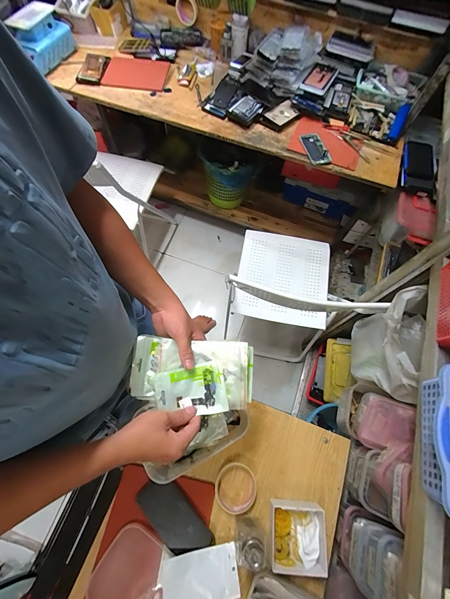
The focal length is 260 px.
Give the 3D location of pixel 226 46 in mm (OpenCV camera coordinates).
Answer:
(4, -994, 1026)

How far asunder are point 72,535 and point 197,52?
1.742 meters

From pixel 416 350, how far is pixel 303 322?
406mm

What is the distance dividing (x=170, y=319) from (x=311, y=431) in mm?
422

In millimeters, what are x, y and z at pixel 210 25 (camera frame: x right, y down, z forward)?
(-58, -1076, 1028)

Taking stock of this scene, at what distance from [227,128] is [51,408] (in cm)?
103.0

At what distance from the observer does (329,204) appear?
143.2 cm

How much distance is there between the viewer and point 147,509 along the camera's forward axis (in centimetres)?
53.1

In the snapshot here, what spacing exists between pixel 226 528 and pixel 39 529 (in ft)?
3.284

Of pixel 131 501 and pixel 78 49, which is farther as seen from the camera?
pixel 78 49

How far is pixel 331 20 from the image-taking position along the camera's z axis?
90.5cm

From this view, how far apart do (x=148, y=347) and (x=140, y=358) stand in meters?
0.023

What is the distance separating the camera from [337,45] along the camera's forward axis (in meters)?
0.930

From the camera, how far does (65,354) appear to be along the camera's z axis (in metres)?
0.279

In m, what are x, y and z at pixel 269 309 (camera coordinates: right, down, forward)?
(0.177, 0.040, 1.042)

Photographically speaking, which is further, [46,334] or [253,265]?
[253,265]

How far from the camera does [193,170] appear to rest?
1578 millimetres

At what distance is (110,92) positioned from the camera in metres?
0.982

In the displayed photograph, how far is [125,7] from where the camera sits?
3.409ft

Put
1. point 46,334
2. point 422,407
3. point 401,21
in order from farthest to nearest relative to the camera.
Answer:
1. point 401,21
2. point 422,407
3. point 46,334

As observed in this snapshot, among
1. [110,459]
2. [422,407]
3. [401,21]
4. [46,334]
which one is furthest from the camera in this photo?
[401,21]

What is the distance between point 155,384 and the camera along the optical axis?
44.7cm

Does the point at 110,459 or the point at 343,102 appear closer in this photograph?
the point at 110,459
